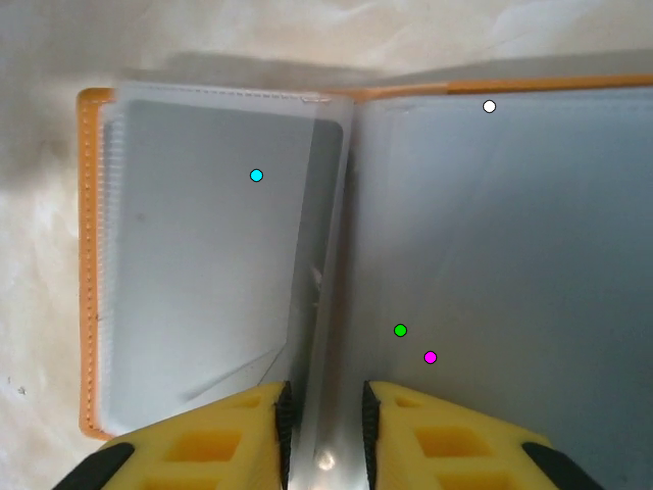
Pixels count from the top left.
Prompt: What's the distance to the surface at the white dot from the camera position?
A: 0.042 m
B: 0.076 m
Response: B

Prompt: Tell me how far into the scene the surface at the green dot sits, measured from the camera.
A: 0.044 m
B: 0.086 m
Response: B

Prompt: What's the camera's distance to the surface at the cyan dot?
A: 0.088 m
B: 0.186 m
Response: A

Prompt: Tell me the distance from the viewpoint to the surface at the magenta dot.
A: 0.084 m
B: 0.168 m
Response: A

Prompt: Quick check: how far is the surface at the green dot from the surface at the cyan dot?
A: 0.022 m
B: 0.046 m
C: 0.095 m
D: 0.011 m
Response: B

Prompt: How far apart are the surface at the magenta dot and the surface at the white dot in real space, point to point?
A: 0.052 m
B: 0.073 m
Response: A

